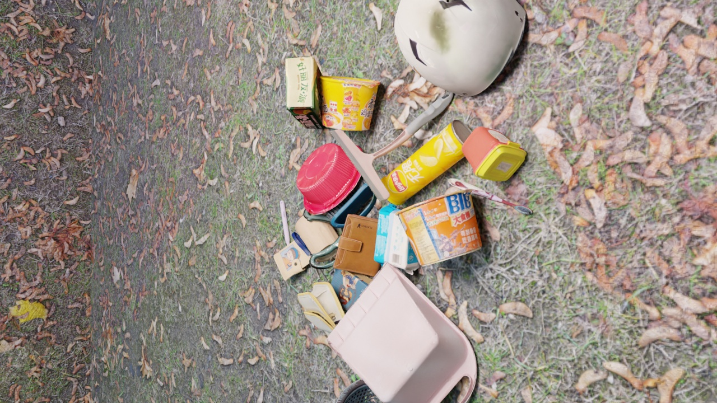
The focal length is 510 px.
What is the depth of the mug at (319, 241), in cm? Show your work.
Edges: (303, 215), (333, 256)
True span: about 12.5 cm
Apparent span = sqrt((333 - 303)^2 + (256 - 215)^2) = 51 px
Distance from the camera = focal length * true span / apparent span = 510 * 12.5 / 51 = 125.0 cm
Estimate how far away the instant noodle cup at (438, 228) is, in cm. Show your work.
Edges: (406, 235), (475, 214)
True span: about 13.5 cm
Apparent span = sqrt((475 - 406)^2 + (235 - 214)^2) = 72 px
Distance from the camera = focal length * true span / apparent span = 510 * 13.5 / 72 = 95.6 cm
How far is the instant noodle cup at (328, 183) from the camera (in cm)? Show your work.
Edges: (304, 207), (356, 169)
True span: about 15.1 cm
Apparent span = sqrt((356 - 304)^2 + (207 - 169)^2) = 64 px
Distance from the camera = focal length * true span / apparent span = 510 * 15.1 / 64 = 120.3 cm
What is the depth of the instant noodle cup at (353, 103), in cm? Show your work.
Edges: (320, 84), (380, 84)
True span: about 13.4 cm
Apparent span = 380 - 320 = 60 px
Distance from the camera = focal length * true span / apparent span = 510 * 13.4 / 60 = 113.9 cm
